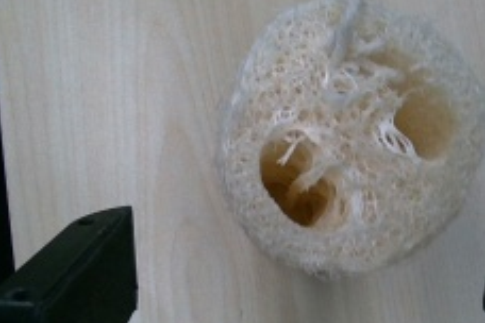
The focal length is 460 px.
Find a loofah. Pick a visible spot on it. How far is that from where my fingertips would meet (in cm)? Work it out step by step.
Where the fingertips would meet: pixel (301, 233), depth ~ 11.2 cm
Loofah: pixel (354, 177), depth ~ 10.2 cm
Forward = object depth - fingertip depth = 10.2 - 11.2 = -1.0 cm
Right of the fingertips ~ 1.1 cm
Down from the fingertips ~ -1.3 cm
Distance = sqrt(forward**2 + right**2 + down**2) = sqrt((-1.0)**2 + 1.1**2 + (-1.3)**2) = 2.0 cm
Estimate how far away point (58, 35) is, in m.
0.187
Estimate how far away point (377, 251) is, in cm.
10.3
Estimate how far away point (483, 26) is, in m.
0.182
